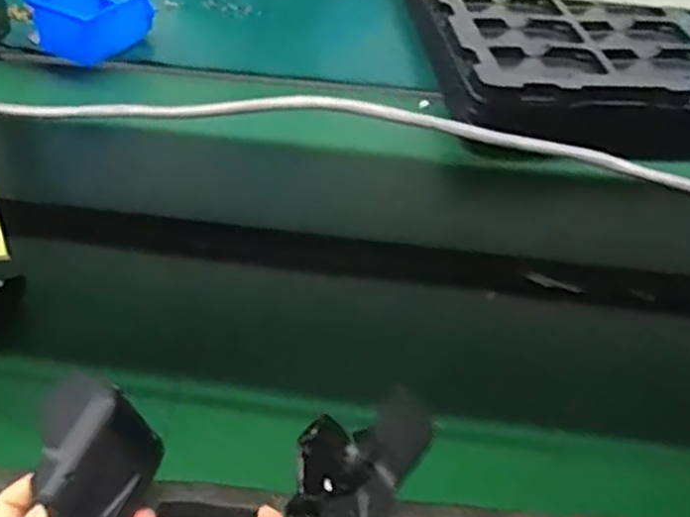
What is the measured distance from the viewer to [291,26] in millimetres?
1227

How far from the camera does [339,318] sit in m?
0.699

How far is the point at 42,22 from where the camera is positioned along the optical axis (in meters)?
0.978

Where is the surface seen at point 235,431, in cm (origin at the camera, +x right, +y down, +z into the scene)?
(-9.5, 14.8, 64.3)

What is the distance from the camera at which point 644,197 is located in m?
0.910

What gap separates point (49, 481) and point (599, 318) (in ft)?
1.901

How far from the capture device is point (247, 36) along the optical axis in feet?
4.015

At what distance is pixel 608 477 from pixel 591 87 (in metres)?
0.480

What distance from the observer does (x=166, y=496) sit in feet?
1.552

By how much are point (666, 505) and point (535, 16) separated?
2.339 feet

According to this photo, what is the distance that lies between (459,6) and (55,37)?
55.0 centimetres

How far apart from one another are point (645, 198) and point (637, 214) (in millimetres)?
19

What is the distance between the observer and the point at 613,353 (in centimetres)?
80.2

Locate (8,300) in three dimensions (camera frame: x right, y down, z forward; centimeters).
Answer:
(-31.4, 3.9, 68.1)

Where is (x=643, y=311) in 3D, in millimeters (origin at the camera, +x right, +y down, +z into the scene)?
(284, 54, 797)

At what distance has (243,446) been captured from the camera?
25.28 inches

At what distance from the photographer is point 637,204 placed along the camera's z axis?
915mm
